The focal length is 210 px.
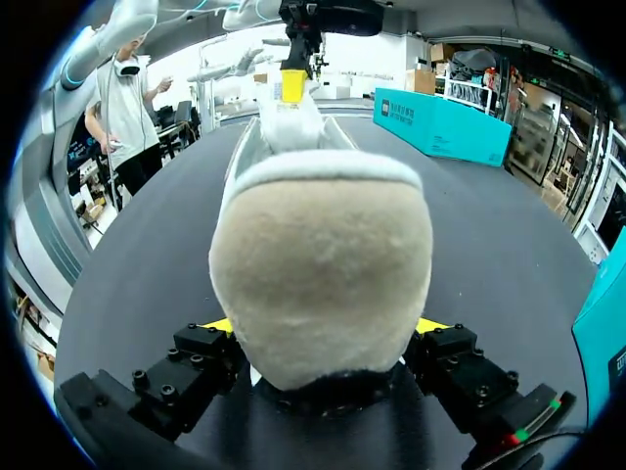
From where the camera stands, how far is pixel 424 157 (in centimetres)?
37.9

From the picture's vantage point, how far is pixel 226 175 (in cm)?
30.4

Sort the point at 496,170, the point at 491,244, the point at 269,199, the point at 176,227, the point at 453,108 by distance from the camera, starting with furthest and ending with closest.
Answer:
1. the point at 496,170
2. the point at 453,108
3. the point at 176,227
4. the point at 491,244
5. the point at 269,199

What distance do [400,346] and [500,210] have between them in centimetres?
32.7

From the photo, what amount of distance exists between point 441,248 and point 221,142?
0.608 meters

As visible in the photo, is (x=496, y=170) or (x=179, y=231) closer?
(x=179, y=231)

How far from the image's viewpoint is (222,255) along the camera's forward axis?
0.054 meters

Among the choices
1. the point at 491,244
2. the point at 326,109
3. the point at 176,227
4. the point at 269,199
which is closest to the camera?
the point at 269,199

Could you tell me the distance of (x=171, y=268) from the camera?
159mm

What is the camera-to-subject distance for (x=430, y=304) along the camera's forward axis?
0.456ft

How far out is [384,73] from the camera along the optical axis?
290.9 centimetres

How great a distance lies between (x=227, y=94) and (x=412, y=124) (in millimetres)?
4350

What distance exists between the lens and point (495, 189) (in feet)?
0.980

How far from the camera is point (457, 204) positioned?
245 mm

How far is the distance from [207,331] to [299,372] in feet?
0.136

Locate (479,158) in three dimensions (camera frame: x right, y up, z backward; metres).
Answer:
(0.402, 0.218, -0.396)

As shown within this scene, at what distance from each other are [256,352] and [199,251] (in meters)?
0.160

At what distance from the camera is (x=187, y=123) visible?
153.7cm

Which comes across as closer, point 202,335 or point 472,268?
point 202,335

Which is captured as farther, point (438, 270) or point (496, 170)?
point (496, 170)

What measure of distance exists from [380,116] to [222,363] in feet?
2.372

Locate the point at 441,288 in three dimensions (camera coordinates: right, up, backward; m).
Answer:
(0.095, -0.039, -0.149)

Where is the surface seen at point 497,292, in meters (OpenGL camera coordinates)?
(0.160, -0.048, -0.139)
